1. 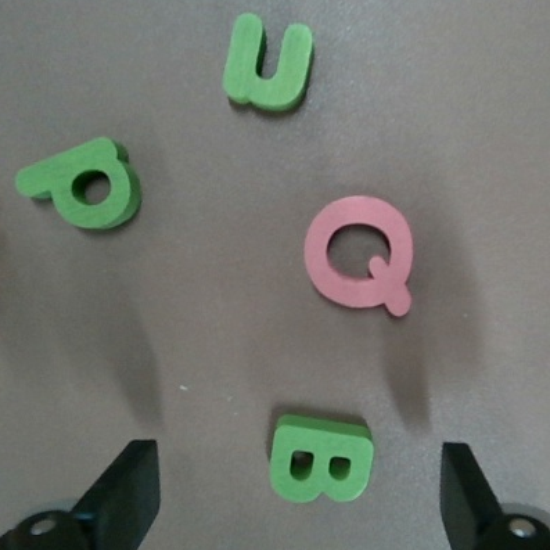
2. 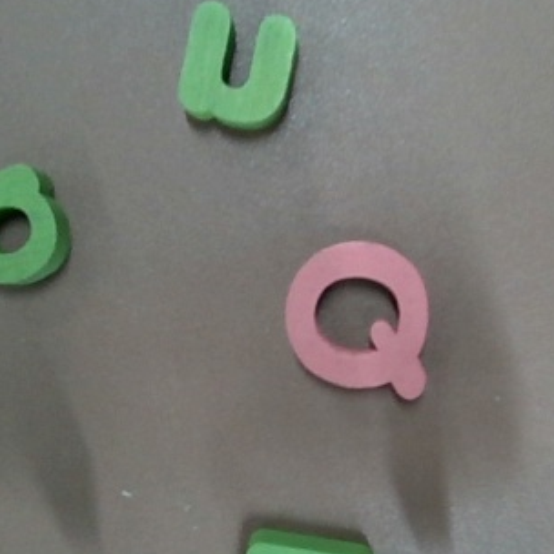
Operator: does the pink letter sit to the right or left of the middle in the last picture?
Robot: right
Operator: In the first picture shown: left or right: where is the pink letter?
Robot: right
